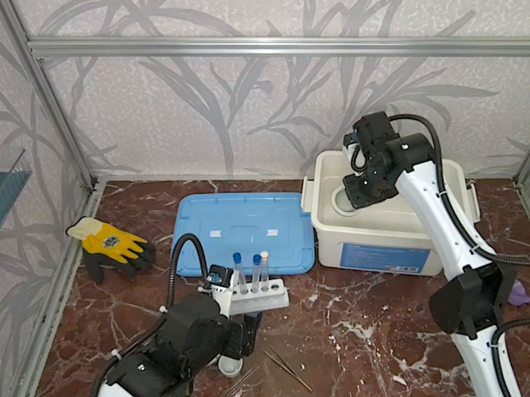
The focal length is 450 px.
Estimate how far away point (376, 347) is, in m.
0.94
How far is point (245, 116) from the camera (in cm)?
114.5
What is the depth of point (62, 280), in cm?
107.3
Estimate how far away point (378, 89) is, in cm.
108.9
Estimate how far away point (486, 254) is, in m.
0.63
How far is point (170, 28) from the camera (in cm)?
96.5
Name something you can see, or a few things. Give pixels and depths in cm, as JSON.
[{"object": "thin metal tweezers", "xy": [283, 364], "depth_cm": 90.3}, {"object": "yellow black work glove", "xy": [105, 248], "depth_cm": 106.5}]
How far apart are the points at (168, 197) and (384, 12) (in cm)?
69.3
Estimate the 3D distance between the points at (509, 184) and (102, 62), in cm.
108.5
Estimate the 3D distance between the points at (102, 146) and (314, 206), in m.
0.62
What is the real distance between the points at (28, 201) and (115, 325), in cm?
34.4
